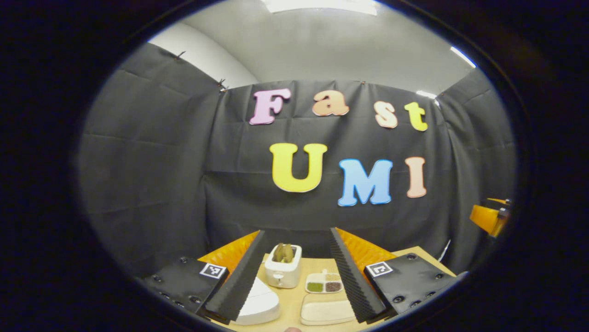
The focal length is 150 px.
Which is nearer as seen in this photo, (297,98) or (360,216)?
(360,216)

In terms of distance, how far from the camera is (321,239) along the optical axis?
0.842m

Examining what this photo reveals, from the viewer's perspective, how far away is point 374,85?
0.903 meters

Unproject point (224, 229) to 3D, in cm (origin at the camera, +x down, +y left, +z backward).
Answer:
(51.1, 53.1, -90.6)

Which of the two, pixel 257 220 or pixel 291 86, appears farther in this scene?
pixel 291 86

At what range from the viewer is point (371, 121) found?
87.5 cm

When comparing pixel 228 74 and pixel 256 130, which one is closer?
pixel 256 130

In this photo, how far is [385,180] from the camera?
2.732 feet

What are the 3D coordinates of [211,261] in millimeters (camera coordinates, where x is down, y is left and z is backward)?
(77, 62, -74)

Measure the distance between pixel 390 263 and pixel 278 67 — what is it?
9.625 feet

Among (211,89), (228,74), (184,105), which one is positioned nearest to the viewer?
(184,105)

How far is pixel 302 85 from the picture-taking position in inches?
40.19

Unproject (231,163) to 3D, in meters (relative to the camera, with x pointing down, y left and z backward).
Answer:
(-0.048, 0.457, -0.969)

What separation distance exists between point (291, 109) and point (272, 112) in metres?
0.147

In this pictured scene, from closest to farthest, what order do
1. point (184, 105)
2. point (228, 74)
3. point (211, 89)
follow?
1. point (184, 105)
2. point (211, 89)
3. point (228, 74)

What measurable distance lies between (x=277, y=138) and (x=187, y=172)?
707 millimetres

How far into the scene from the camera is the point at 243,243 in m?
0.113

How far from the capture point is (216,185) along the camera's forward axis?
0.954 m

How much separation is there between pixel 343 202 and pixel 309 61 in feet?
8.136

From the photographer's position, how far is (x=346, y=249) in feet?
0.323

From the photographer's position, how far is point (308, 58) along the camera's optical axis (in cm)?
174.9

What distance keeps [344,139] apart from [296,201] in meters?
0.541

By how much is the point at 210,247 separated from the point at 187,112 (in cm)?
121.6
